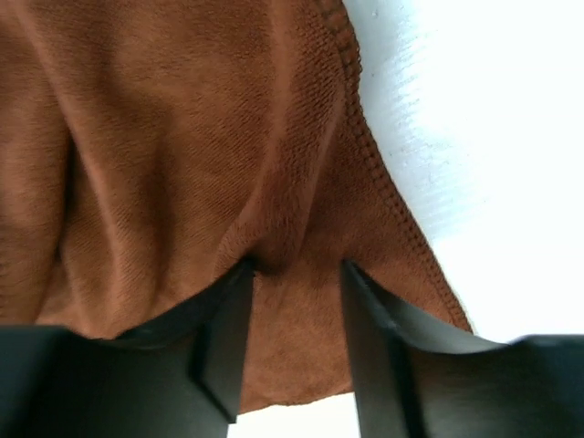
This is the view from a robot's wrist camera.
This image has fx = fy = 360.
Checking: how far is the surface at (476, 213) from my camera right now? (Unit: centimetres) 13.8 centimeters from the camera.
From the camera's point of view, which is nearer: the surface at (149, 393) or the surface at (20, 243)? That's the surface at (149, 393).
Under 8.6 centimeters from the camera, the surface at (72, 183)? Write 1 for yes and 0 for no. 0
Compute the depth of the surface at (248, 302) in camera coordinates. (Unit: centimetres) It's roughly 14.3 centimeters from the lens.
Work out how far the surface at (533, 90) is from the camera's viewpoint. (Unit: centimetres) The camera is 11.0 centimeters from the surface at (533, 90).
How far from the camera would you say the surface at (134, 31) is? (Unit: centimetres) Its depth is about 10.3 centimeters.
